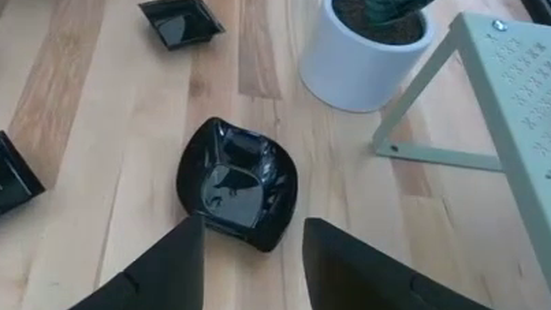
[INFO] remaining stroke from the gripper tips to the leaf-shaped plate at <239, 185>: 19.3 centimetres
